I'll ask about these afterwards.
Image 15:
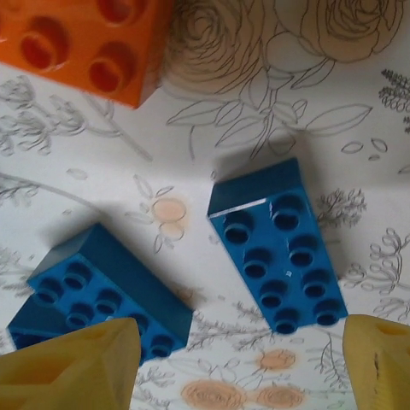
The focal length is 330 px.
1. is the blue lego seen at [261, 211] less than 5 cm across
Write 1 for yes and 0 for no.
1
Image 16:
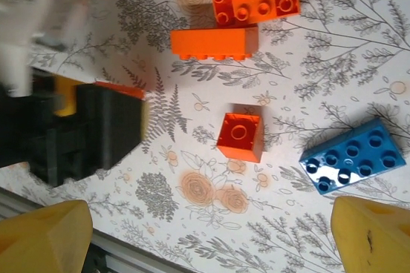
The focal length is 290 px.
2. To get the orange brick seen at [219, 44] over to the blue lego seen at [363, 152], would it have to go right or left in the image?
right
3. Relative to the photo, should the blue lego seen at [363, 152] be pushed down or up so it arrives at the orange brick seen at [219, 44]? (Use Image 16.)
up
